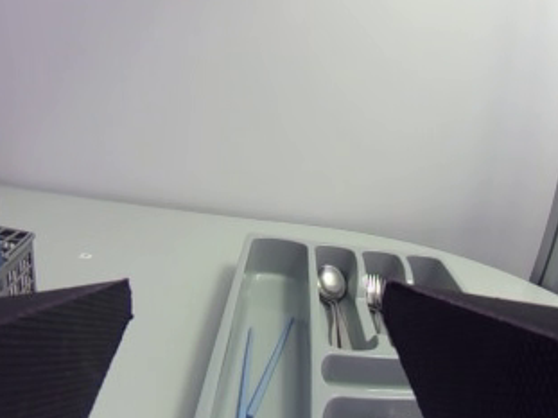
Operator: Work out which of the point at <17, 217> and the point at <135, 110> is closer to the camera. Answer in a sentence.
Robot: Between the point at <17, 217> and the point at <135, 110>, the lens is nearest to the point at <17, 217>.
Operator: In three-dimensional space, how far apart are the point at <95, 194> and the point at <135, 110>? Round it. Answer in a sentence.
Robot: Going straight from the point at <95, 194> to the point at <135, 110> covers 20 centimetres.
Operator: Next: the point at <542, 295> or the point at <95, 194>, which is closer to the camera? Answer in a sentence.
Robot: For the point at <542, 295> versus the point at <95, 194>, closer to the camera is the point at <542, 295>.
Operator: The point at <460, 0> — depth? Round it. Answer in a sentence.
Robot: The depth of the point at <460, 0> is 71 centimetres.
